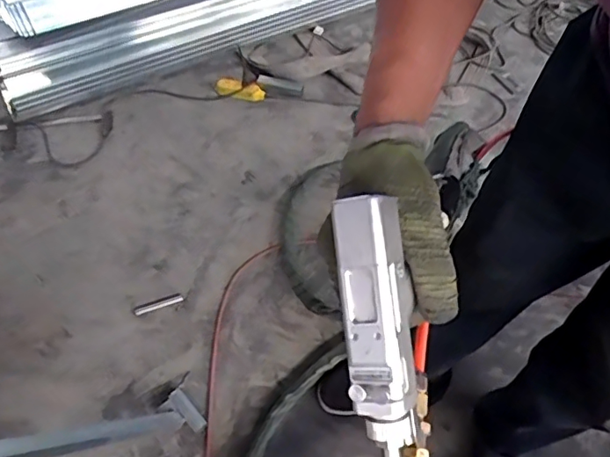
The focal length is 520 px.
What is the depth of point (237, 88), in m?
1.803
